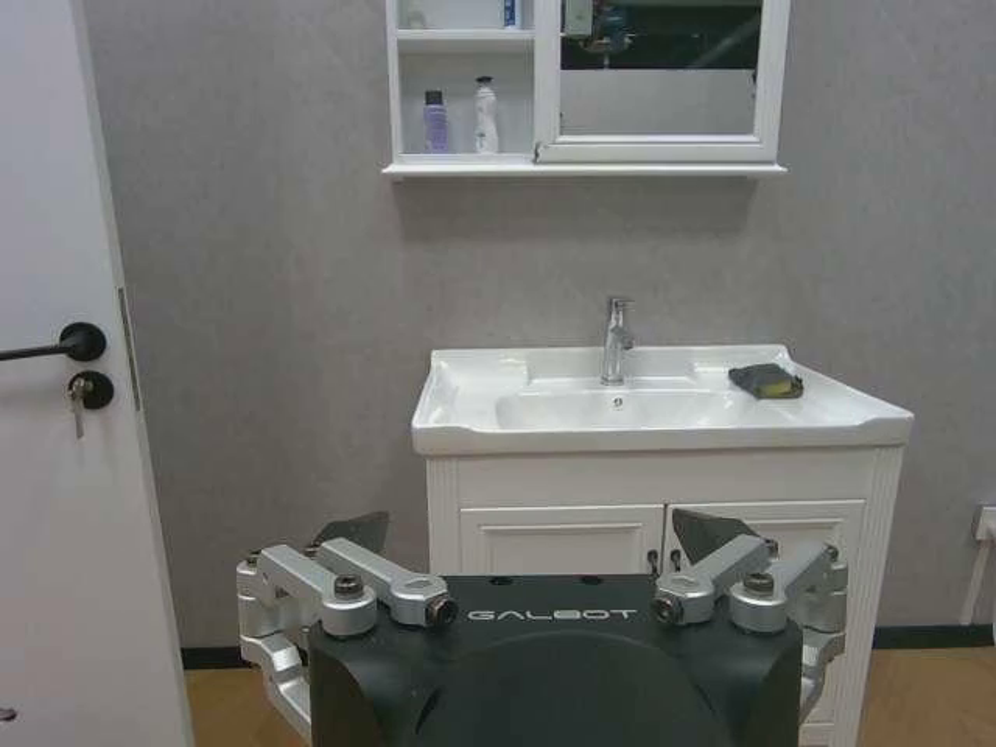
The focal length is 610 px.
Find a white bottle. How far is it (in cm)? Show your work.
Position in the image: (486, 101)
Opposite edges: (487, 77), (487, 153)
Apparent size = 153 - 77 = 76 px
Real size ~ 15.2 cm
Distance = focal length * real size / apparent size = 610 * 15.2 / 76 = 122.0 cm
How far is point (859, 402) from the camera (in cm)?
107.5
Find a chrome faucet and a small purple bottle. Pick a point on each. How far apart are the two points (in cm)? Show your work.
Chrome faucet: pixel (620, 341), depth ~ 130.8 cm
Small purple bottle: pixel (438, 125), depth ~ 120.1 cm
Gap in the image plane ~ 56.5 cm
Depth gap = 130.8 - 120.1 = 10.7 cm
Total distance = sqrt(gap in the image plane**2 + depth gap**2) = sqrt(56.5**2 + 10.7**2) = 57.5 cm
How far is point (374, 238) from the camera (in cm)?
132.5
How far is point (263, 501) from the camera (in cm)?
146.1
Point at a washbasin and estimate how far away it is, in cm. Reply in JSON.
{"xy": [523, 400], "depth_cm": 127.8}
